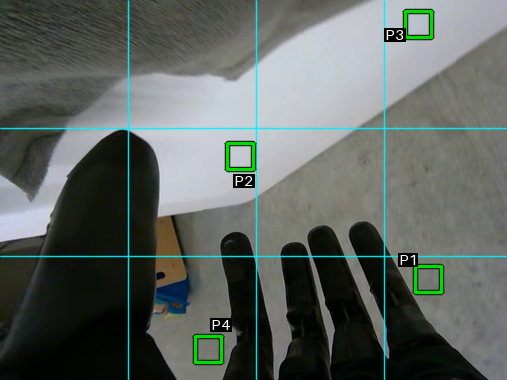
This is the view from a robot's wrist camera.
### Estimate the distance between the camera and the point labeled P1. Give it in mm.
624 mm.

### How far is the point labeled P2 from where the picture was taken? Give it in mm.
623 mm.

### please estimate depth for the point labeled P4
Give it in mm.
1340 mm.

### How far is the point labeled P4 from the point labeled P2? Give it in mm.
1062 mm.

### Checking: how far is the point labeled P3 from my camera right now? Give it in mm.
413 mm.

